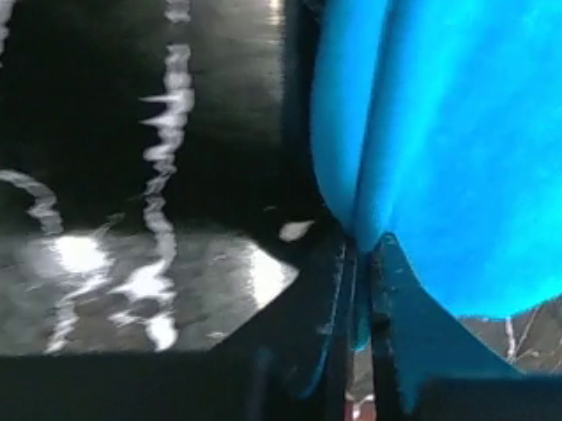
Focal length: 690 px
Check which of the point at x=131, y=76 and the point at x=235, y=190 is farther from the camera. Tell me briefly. the point at x=235, y=190
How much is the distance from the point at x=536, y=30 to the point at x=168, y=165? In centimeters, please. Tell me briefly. I'd say 6.4 cm.
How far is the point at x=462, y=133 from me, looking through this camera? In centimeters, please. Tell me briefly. It's roughly 11.5 cm from the lens.
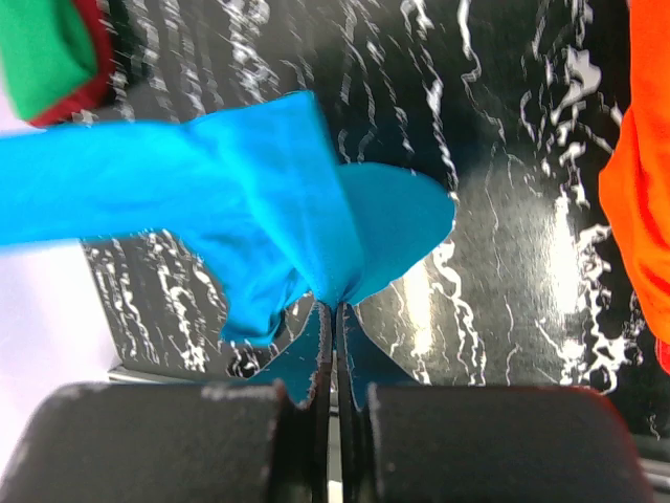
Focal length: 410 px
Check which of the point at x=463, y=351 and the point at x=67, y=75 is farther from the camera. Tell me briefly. the point at x=67, y=75
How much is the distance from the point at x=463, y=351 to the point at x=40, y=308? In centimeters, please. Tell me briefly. I'd say 78.2 cm.
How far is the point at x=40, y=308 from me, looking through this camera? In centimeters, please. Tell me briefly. It's roughly 78.0 cm from the lens.
